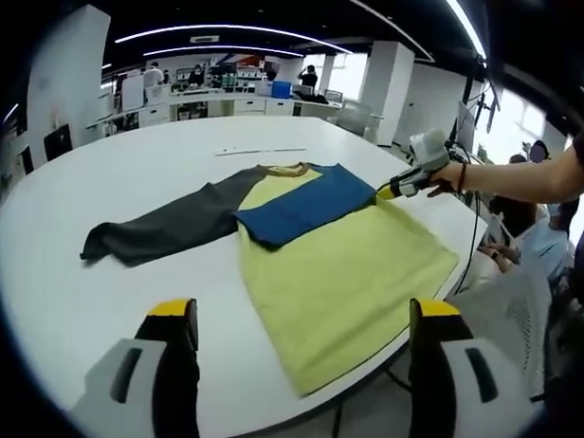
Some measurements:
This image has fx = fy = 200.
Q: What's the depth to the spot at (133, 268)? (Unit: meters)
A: 0.200 meters
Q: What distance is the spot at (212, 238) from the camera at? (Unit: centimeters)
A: 27.0 centimeters
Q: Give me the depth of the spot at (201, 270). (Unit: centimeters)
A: 22.6 centimeters
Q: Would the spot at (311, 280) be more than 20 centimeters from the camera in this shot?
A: yes
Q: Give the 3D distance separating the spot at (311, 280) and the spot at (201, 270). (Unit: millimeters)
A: 138 millimeters
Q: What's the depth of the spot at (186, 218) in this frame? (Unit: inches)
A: 11.3 inches
